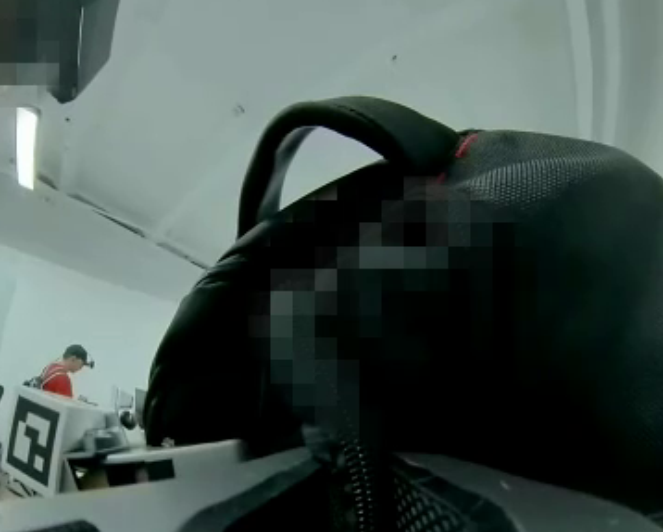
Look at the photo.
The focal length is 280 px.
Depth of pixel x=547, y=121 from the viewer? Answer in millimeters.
1716
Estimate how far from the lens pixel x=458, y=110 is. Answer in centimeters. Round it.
188
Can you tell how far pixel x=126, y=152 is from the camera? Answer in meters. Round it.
2.44
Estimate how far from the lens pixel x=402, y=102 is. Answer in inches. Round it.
76
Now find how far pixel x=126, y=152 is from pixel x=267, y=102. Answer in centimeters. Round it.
156
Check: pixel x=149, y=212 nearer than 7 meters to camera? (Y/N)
Y
